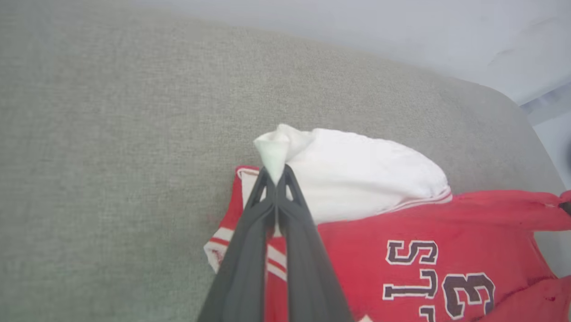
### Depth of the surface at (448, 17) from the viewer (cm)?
Close to 47.7 centimetres.

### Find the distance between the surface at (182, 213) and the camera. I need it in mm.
Its depth is about 173 millimetres.

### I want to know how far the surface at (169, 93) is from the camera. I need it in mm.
Somewhere near 211 millimetres.

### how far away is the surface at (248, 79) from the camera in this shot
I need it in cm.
About 25.0 centimetres from the camera.

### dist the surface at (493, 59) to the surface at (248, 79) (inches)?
approx 30.4 inches

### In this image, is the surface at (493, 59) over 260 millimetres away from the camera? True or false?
True.

